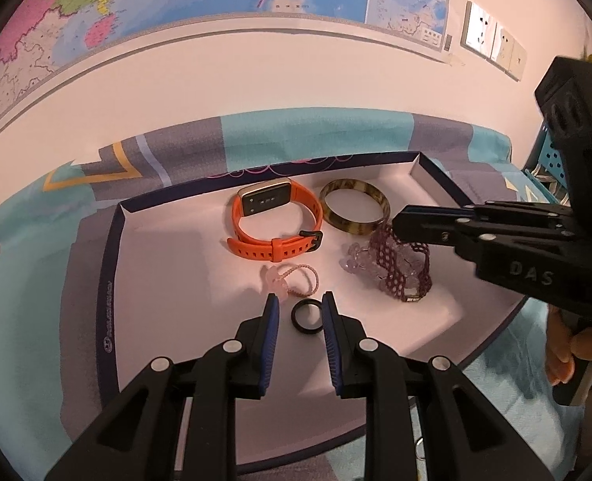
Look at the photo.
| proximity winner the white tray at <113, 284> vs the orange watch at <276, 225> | The white tray |
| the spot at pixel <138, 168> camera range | 21.1 cm |
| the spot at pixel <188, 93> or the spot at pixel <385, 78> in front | The spot at pixel <188, 93> |
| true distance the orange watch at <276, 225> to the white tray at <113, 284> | 12.7 cm |
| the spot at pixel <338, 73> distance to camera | 22.5 cm |
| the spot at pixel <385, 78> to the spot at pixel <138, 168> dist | 31.3 cm |
